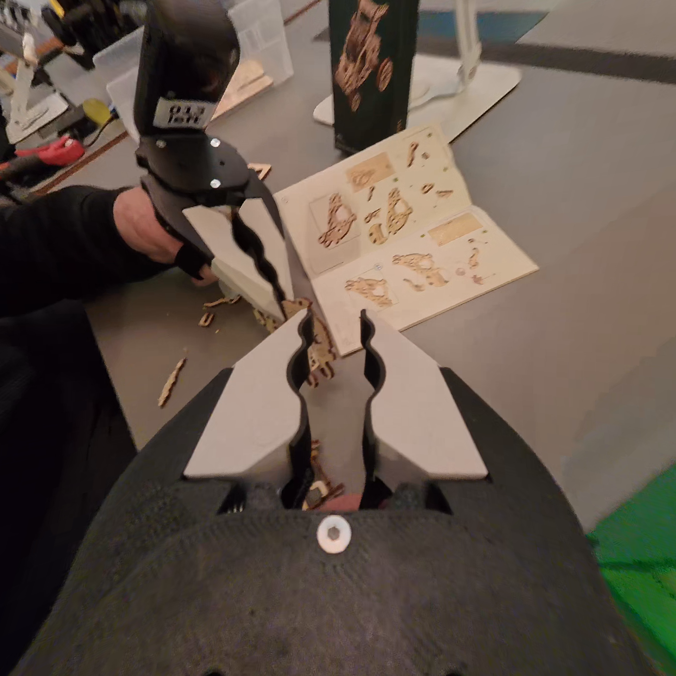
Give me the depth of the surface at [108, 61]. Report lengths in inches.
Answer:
19.6 in
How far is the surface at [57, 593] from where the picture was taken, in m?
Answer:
0.225 m
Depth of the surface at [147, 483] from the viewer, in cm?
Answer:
6.0 cm
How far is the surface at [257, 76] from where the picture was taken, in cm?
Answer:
47.1 cm
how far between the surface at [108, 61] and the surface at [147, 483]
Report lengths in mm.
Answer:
769 mm
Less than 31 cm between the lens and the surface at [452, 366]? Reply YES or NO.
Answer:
YES
